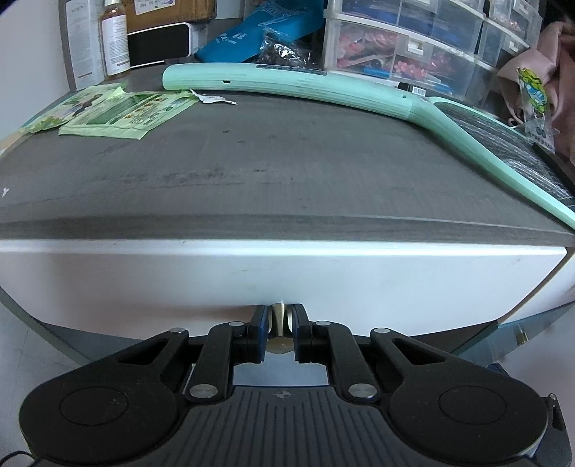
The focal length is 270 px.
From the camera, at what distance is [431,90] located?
29.2 centimetres

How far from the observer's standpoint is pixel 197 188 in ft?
0.38

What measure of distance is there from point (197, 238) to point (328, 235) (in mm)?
56

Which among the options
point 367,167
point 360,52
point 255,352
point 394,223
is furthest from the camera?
point 360,52

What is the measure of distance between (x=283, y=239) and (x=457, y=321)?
14.3 cm

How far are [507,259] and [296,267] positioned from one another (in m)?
0.14

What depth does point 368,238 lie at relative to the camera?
0.375 ft

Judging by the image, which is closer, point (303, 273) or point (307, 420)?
point (307, 420)

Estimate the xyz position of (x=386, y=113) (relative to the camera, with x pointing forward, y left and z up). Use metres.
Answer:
(0.190, -0.083, 0.110)

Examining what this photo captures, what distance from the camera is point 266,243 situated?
110 millimetres

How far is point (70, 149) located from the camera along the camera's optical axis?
0.14 m

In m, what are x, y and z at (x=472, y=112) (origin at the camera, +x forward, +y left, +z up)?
(0.222, -0.214, 0.153)

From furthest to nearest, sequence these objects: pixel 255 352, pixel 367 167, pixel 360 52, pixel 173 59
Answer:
1. pixel 173 59
2. pixel 360 52
3. pixel 367 167
4. pixel 255 352

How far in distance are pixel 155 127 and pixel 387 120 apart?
6.99 inches

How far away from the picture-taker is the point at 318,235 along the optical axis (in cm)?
11.3

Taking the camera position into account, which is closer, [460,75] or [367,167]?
[367,167]

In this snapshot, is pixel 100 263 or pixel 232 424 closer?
pixel 232 424

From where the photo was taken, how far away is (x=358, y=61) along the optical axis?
273 mm

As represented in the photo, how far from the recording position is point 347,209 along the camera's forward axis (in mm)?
111

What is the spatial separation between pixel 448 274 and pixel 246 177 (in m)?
0.12

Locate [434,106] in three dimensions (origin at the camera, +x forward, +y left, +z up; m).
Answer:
(0.173, -0.123, 0.115)

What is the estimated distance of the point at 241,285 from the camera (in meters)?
0.12

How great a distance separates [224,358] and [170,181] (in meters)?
0.09
